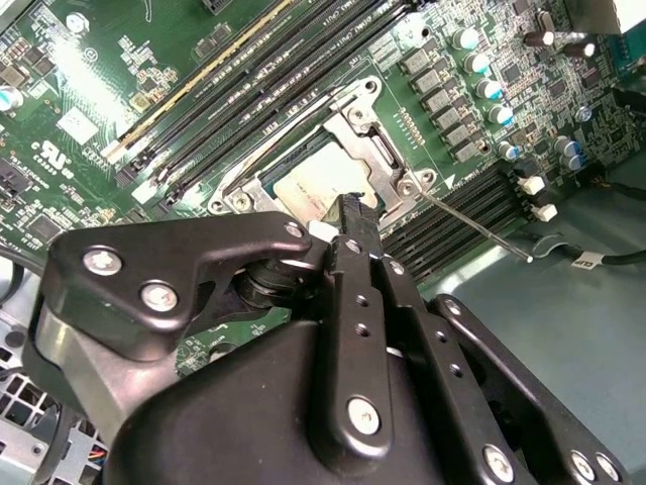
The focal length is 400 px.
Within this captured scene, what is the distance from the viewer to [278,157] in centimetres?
19.1

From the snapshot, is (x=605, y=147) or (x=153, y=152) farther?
(x=605, y=147)

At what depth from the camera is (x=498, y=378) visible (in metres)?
0.104

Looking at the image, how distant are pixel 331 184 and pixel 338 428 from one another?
0.146 m

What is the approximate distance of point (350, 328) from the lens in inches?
3.37

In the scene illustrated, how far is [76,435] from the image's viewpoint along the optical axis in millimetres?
237

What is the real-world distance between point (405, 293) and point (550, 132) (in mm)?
146

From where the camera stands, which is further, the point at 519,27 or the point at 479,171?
the point at 479,171

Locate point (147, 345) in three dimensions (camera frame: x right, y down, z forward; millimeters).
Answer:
(-30, 18, 69)

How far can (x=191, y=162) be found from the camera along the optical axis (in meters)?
0.187

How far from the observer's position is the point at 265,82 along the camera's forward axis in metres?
0.175

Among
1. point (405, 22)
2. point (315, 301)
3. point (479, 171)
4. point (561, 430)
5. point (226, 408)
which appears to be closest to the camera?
point (226, 408)

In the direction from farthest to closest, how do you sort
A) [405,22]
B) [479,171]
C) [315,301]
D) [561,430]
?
[479,171] → [405,22] → [315,301] → [561,430]

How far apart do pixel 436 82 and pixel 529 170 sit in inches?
2.49

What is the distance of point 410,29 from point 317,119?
0.183ft

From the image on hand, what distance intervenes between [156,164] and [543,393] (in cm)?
17.3

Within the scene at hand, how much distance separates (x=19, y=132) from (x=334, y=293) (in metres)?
0.168

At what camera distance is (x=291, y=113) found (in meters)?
0.184

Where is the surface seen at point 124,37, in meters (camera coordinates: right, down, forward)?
(-0.081, -0.083, 0.163)

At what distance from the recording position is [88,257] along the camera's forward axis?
7.2 cm

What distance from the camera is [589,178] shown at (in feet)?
0.723

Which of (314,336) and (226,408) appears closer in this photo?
(226,408)

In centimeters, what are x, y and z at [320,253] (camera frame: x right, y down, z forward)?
(0.0, 0.4, 12.5)
